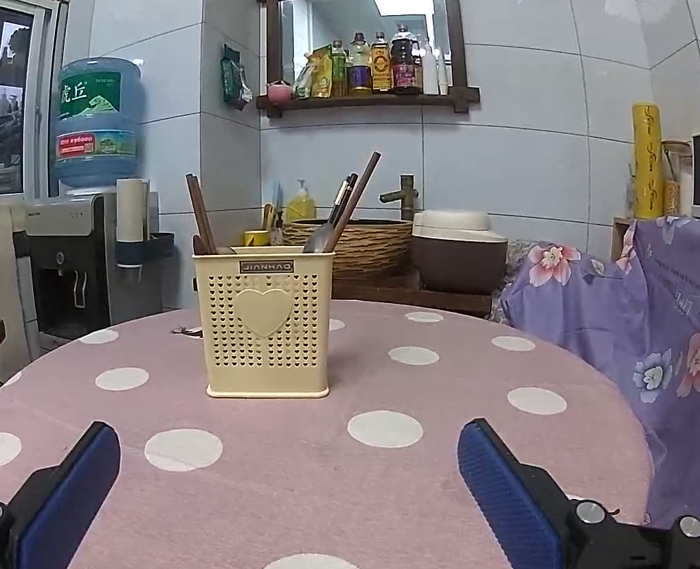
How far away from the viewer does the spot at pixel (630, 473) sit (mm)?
281mm.
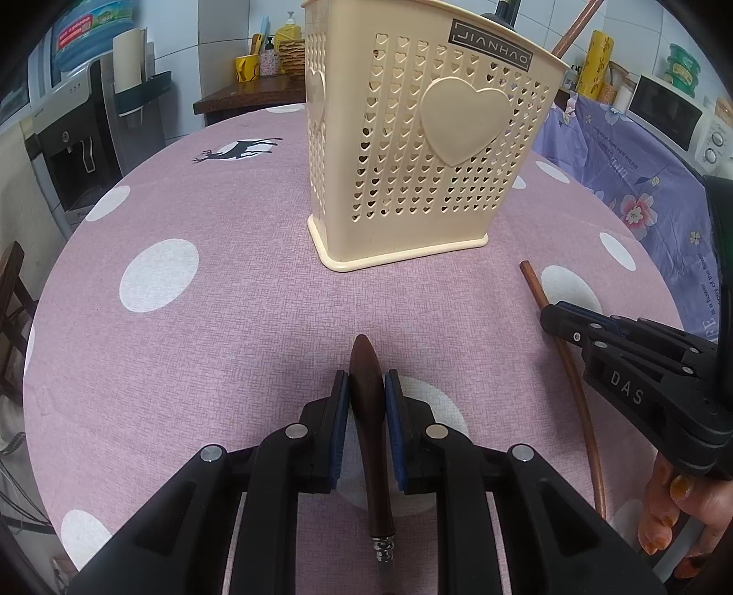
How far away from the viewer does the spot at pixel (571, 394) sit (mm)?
135mm.
